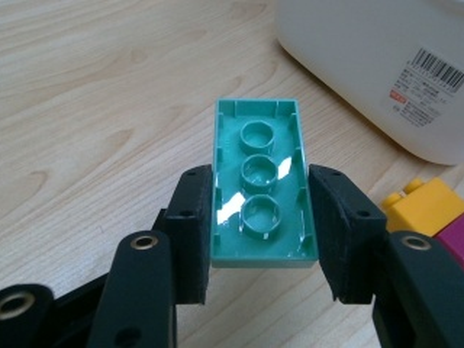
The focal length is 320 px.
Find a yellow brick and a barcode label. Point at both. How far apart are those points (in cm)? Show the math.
Yellow brick: pixel (422, 209), depth ≈ 13.6 cm
Barcode label: pixel (442, 73), depth ≈ 14.2 cm
Offset across the image ≈ 6.3 cm
Depth offset = 14.2 - 13.6 = 0.6 cm
Distance = √(offset across the image² + depth offset²) = √(6.3² + 0.6²) = 6.3 cm
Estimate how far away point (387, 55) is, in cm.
15.9
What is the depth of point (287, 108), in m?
0.111
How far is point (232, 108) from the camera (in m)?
0.114
